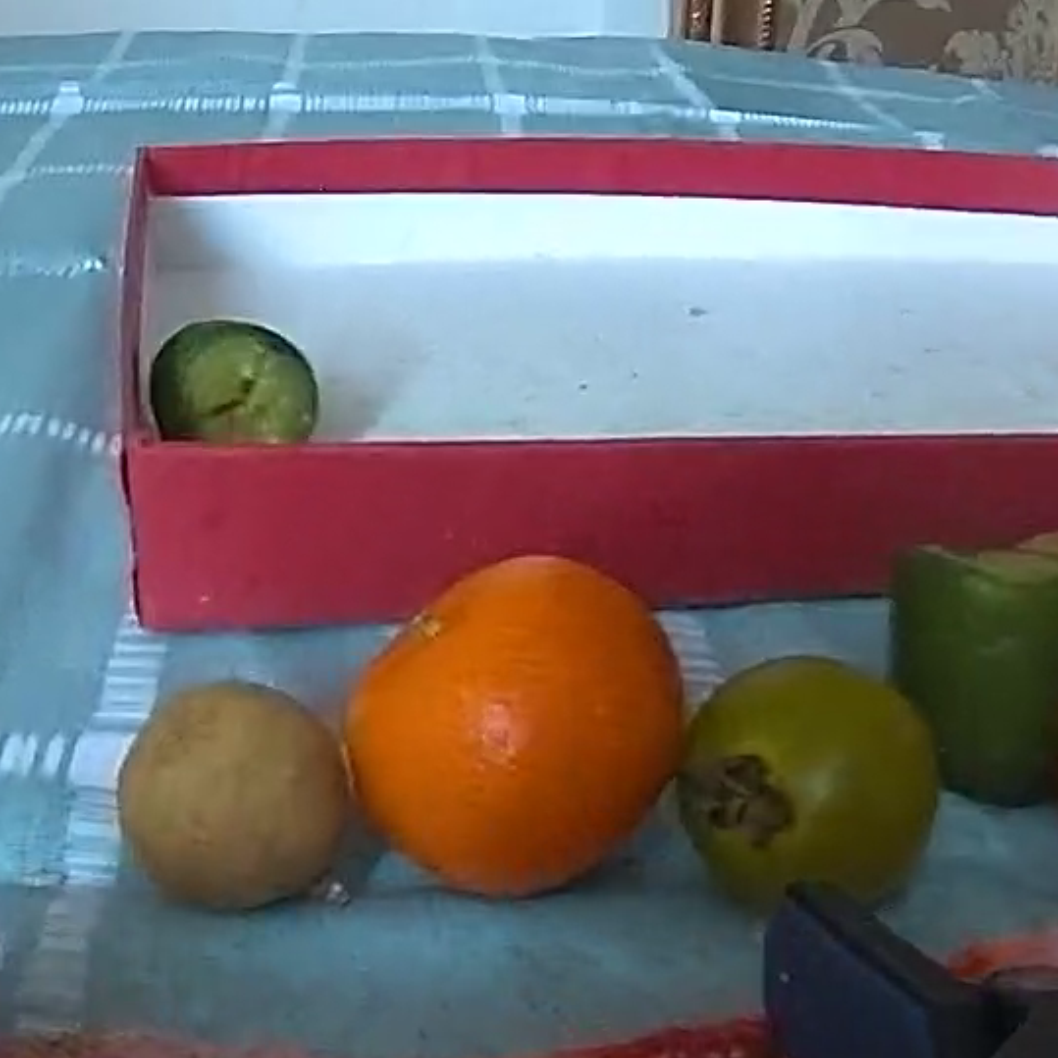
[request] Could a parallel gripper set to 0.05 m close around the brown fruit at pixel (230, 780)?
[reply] Yep
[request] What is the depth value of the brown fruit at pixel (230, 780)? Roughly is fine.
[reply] 7 in
